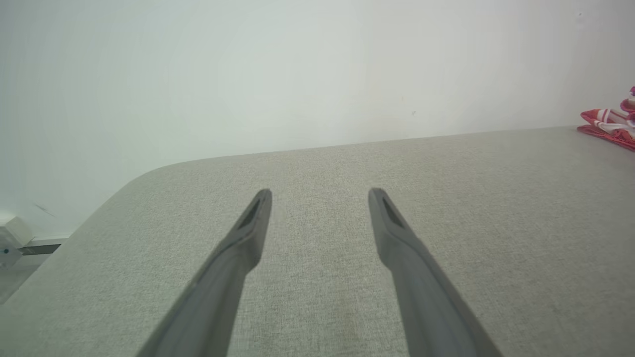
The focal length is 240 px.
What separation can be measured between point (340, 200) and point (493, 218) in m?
0.163

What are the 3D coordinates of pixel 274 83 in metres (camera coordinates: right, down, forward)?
(-0.099, -0.237, 0.542)

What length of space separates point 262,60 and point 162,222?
39.9 centimetres

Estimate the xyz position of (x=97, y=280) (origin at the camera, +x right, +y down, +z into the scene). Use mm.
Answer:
(-218, 92, 227)

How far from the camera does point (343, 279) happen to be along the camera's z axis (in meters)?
0.204

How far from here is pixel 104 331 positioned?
185mm

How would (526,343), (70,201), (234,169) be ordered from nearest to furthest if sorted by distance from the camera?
(526,343), (234,169), (70,201)

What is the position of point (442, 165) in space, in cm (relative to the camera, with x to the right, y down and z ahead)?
(17.9, -3.2, 34.3)

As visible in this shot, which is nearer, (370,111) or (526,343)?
(526,343)

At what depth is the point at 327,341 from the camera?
0.556ft

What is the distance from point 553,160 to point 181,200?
546mm

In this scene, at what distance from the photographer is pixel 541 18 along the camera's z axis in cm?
51.1

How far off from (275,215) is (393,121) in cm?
46.0

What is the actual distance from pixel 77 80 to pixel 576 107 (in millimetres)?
1247

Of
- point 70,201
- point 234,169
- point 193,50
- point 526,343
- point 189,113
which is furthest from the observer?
point 70,201

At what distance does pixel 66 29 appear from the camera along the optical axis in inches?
17.68

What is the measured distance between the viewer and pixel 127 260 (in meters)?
0.245

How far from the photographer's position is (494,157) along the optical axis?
14.16 inches

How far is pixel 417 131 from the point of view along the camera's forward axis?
24.78 inches

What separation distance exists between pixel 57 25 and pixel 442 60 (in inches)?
32.40

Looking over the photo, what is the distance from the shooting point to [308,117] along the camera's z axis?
588mm

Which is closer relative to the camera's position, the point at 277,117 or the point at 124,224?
the point at 124,224

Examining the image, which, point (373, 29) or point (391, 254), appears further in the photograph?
point (373, 29)
